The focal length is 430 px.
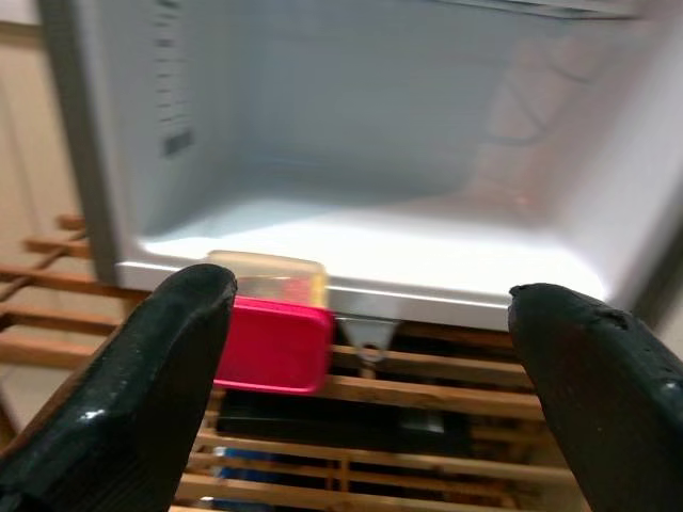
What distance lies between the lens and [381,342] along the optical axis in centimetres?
30.9

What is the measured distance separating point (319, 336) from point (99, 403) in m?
0.19

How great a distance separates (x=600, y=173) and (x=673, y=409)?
0.31m

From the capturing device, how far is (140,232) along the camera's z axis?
0.32m

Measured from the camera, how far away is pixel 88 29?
0.24 metres

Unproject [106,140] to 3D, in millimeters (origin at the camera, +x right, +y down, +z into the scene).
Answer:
(-151, -71, 273)

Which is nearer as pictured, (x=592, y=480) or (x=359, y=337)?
(x=592, y=480)

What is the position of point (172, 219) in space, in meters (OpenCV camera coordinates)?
(-0.137, -0.026, 0.346)

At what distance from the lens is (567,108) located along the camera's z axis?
1.207 feet

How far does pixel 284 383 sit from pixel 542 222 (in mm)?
276

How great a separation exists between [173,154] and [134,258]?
3.91 inches

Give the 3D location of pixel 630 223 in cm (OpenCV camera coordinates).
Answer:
(19.0, -1.8, 28.1)

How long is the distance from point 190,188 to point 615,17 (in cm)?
36.2

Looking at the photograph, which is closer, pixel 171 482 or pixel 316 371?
pixel 171 482

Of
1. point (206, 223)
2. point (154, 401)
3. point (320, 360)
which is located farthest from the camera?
point (206, 223)

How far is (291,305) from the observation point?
9.25 inches

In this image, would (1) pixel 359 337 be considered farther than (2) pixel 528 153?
No

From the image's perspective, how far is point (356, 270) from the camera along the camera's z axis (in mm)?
313

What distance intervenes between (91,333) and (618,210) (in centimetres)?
36.9

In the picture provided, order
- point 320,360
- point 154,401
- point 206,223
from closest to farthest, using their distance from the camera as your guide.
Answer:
1. point 154,401
2. point 320,360
3. point 206,223

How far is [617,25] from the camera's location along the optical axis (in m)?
0.31

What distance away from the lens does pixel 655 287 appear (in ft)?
0.89

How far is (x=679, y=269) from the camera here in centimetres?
25.3
